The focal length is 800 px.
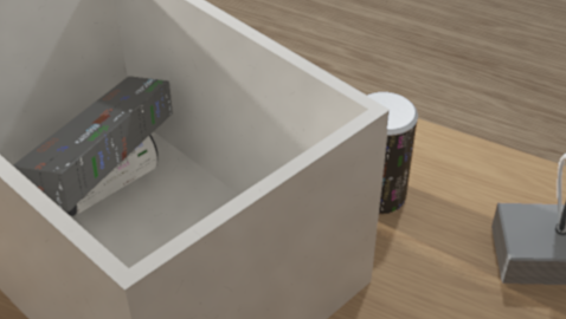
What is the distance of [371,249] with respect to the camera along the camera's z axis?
0.75 meters

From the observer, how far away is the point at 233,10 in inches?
105.48

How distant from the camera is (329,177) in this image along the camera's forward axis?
627mm

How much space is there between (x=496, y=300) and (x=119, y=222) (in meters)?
0.40

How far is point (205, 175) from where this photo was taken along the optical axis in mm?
903

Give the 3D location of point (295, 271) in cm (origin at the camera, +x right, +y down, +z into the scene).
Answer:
(1.0, 9.3, 66.3)

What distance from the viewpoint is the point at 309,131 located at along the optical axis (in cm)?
72.1

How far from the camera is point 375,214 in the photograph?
28.42 inches

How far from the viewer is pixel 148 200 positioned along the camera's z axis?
2.870 feet

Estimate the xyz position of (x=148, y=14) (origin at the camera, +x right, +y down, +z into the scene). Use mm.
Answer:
(-136, -148, 831)

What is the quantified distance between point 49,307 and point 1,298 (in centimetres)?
12.4

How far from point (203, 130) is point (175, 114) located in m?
0.05

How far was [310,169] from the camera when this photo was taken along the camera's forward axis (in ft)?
1.97

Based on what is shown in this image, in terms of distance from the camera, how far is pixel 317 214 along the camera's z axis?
0.64m

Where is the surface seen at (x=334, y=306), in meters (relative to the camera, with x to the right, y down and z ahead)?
(0.049, 0.141, 0.756)
